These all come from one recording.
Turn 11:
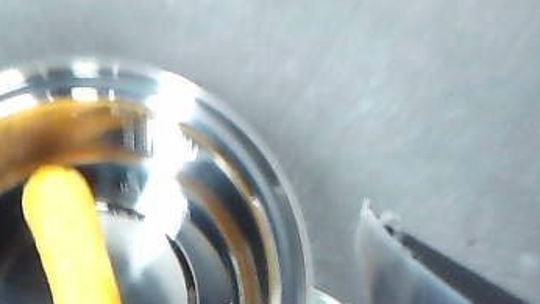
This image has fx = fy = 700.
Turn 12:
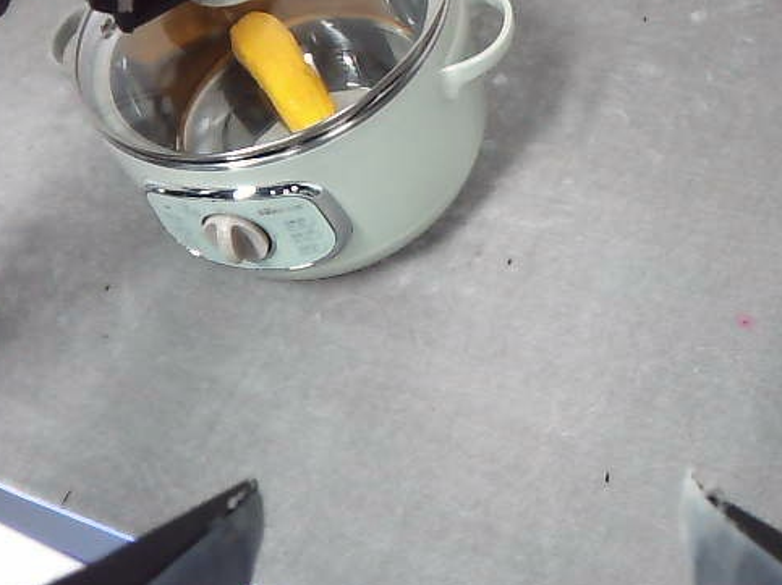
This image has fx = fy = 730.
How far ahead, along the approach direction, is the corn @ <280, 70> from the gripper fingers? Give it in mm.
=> 412 mm
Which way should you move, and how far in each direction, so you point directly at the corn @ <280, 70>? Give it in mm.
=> left 133 mm, up 75 mm
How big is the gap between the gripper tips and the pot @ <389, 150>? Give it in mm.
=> 340 mm
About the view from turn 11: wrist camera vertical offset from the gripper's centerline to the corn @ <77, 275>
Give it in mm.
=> down 162 mm
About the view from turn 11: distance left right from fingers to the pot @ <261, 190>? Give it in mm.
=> right 48 mm
